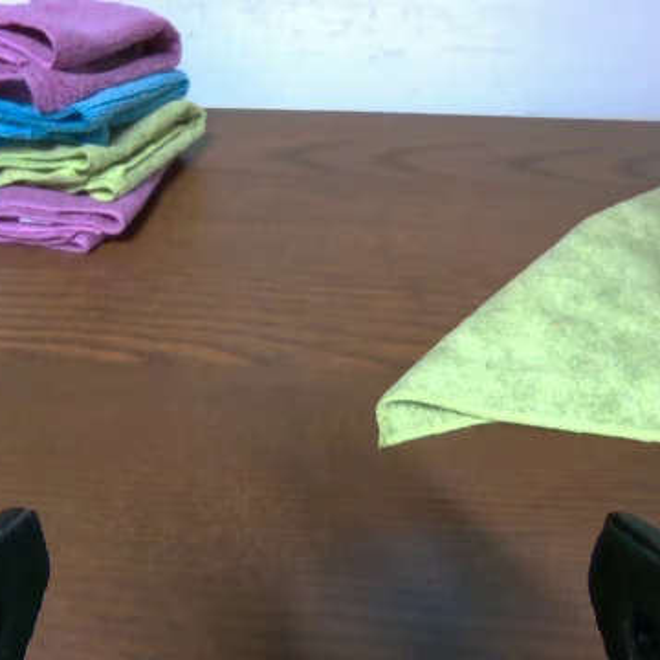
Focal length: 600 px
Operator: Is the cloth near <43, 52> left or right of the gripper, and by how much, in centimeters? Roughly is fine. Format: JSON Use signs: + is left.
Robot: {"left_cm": 17}
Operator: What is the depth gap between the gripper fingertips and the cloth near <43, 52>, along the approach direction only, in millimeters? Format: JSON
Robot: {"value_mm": 329}
